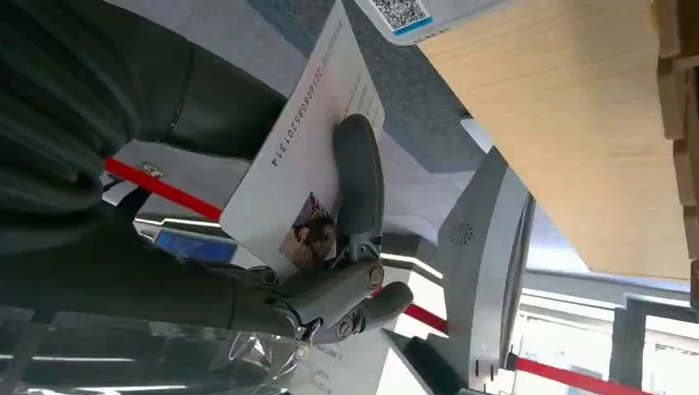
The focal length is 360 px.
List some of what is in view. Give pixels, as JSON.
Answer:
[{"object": "card", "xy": [306, 157]}]

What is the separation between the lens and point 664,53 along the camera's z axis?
0.090 metres

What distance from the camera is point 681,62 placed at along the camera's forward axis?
0.298 ft

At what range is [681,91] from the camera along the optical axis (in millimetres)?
95

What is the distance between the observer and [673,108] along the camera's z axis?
0.097 metres
